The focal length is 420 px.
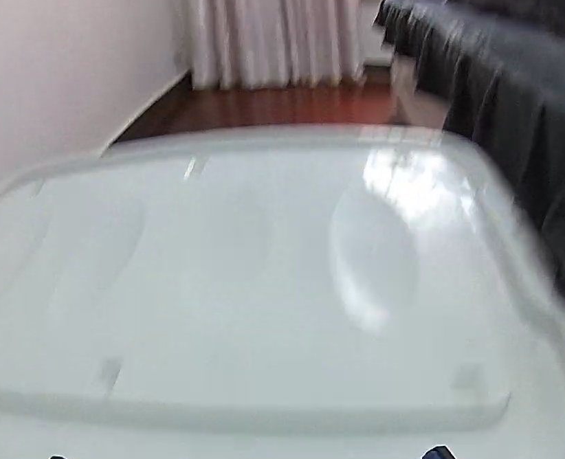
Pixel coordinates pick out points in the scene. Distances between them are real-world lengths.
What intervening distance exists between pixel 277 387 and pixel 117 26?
59.34 inches

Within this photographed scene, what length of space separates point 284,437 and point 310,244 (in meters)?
0.167

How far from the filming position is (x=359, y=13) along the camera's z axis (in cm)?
182.6

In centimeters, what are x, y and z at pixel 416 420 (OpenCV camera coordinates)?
(7.4, 9.7, 19.9)

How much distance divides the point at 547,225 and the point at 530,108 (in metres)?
0.136

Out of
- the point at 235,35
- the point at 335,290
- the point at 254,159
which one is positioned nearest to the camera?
the point at 335,290

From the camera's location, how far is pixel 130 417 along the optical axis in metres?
0.210

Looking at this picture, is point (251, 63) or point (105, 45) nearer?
point (105, 45)

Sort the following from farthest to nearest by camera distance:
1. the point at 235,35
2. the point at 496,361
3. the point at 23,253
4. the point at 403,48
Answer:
the point at 235,35 > the point at 403,48 > the point at 23,253 > the point at 496,361

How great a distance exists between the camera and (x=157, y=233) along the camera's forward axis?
1.198 feet

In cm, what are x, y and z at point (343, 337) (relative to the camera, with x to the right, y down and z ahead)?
(3.8, 6.6, 25.2)

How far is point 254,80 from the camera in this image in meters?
1.944

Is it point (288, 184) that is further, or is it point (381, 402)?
point (288, 184)

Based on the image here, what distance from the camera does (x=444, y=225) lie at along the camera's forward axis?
0.348 meters

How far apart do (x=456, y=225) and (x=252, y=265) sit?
18.0cm

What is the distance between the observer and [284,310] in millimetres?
275

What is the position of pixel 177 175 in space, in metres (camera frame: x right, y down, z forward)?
(-0.113, -0.063, 0.456)

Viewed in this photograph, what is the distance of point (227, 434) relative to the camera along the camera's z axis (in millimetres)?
199

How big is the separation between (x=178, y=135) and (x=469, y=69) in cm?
125.0

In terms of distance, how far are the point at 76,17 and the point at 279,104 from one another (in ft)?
3.008

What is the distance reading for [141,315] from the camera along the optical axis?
28.1cm

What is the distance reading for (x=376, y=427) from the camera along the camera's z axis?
19.8 centimetres

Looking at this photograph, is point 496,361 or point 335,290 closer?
point 496,361
